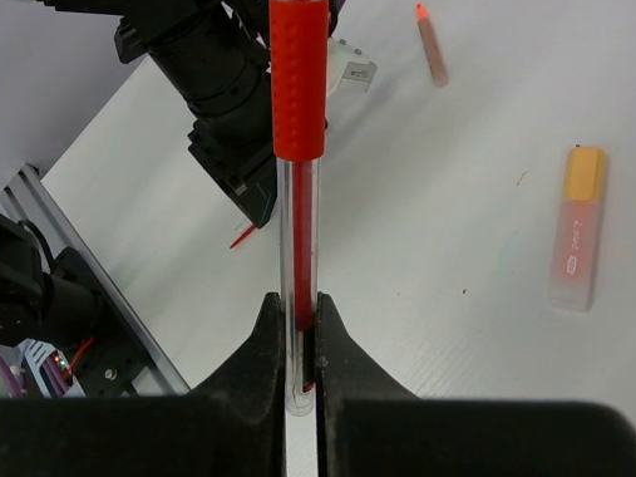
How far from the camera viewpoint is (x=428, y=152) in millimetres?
414

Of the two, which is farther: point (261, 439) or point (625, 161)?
point (625, 161)

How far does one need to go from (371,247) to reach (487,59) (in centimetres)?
19.4

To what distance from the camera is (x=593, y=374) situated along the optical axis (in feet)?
0.99

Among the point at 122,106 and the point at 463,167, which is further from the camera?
the point at 122,106

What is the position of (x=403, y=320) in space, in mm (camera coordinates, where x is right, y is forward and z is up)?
(63, 366, -61)

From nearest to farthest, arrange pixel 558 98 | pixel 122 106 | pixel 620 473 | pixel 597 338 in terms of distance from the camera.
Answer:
pixel 620 473 < pixel 597 338 < pixel 558 98 < pixel 122 106

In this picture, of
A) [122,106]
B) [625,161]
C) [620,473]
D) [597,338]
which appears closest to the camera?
[620,473]

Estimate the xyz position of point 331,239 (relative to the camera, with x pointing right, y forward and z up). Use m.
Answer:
(0.012, 0.421, -0.001)

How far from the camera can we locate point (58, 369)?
498mm

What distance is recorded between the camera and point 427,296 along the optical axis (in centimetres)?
36.6

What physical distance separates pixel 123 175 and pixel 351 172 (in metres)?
0.30

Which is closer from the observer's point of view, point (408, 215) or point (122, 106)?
point (408, 215)

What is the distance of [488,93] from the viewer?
41.2 cm

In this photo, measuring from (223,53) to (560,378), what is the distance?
0.29 meters

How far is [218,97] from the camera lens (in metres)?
0.33

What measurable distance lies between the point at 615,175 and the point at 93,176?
0.55 meters

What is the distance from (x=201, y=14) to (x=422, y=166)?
0.21m

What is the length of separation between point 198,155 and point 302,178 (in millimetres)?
305

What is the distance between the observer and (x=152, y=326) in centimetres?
46.7

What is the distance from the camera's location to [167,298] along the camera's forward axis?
473mm

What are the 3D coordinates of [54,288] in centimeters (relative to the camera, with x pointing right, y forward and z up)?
(-24.0, 44.0, -4.5)

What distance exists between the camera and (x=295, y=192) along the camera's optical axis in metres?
0.10
